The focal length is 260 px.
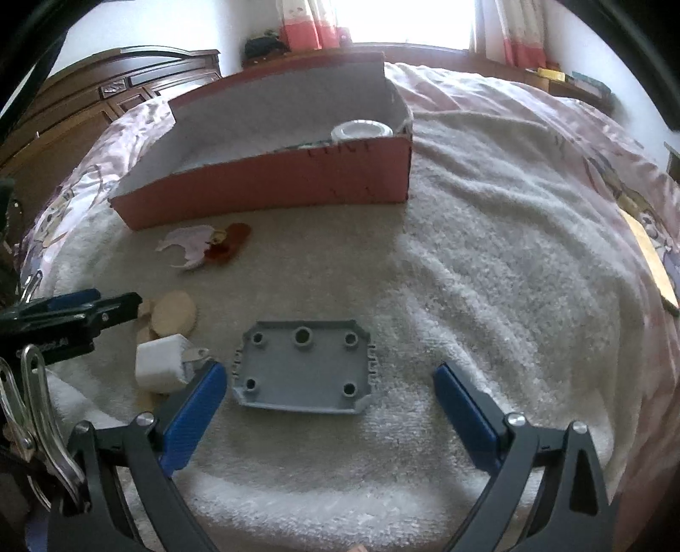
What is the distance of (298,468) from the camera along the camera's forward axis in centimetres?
9.4

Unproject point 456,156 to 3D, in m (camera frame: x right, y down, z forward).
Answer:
(0.118, -0.124, 0.199)

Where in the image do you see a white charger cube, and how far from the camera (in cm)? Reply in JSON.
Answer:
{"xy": [163, 362], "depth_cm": 10.6}

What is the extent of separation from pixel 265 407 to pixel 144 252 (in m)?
0.184

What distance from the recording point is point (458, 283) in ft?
0.433

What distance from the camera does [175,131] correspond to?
25.4cm

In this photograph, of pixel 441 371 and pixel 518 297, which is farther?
pixel 518 297

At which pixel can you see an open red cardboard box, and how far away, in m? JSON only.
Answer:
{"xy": [272, 187], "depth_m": 0.167}

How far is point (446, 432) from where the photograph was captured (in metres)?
0.094

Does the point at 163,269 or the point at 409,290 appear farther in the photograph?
the point at 163,269

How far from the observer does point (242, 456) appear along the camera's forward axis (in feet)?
0.325

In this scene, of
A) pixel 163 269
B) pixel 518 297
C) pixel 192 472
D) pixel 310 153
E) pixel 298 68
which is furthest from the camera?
pixel 298 68

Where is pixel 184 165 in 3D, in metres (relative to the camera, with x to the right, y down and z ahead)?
(-0.187, -0.161, 0.271)

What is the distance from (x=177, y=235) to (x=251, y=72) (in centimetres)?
20.5

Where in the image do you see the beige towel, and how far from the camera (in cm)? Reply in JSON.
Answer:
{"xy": [488, 254], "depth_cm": 13.9}

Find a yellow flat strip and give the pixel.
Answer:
[650,259]

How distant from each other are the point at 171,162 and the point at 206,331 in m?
0.262

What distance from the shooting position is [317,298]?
0.139 metres

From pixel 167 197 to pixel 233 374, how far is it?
0.157 m

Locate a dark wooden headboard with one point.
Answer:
(106, 98)

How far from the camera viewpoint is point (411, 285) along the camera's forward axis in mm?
136

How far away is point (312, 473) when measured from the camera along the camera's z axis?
9.3 centimetres

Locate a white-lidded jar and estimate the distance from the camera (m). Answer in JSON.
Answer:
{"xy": [361, 129], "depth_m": 0.152}
